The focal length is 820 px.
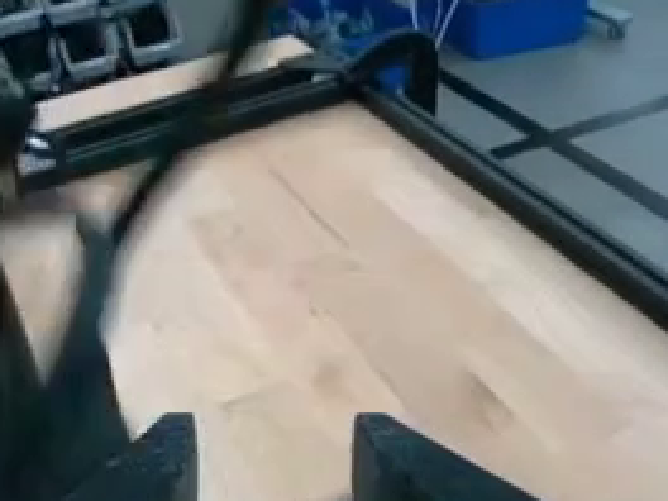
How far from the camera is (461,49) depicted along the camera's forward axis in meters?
2.83

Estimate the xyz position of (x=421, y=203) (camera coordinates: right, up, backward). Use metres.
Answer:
(0.060, 0.033, -0.625)

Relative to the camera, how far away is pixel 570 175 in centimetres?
221.4

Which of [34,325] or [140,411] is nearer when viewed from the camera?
[140,411]

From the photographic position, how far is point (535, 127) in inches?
95.55

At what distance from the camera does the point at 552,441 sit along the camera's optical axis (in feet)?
1.43

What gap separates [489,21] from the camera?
8.921ft

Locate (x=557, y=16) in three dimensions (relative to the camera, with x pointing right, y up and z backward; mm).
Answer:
(686, 734, -2797)

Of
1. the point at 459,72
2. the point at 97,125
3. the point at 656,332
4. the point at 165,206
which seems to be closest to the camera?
the point at 656,332

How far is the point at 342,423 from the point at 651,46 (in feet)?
8.73

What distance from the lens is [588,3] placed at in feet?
9.63

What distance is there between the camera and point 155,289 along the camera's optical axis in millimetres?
550

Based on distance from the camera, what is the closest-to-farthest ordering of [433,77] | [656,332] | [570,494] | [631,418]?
1. [570,494]
2. [631,418]
3. [656,332]
4. [433,77]

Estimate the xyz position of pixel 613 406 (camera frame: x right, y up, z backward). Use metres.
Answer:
(0.144, -0.083, -0.456)

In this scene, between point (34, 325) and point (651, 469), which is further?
point (34, 325)

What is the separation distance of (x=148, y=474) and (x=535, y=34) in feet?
9.45

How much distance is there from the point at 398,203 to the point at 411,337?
0.491ft

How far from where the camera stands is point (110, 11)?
215.6 cm

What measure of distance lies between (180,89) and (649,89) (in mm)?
2102

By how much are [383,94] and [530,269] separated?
24.9cm

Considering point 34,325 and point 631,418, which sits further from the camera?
point 34,325

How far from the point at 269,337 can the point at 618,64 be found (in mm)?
2473

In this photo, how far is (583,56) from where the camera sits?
9.181 ft
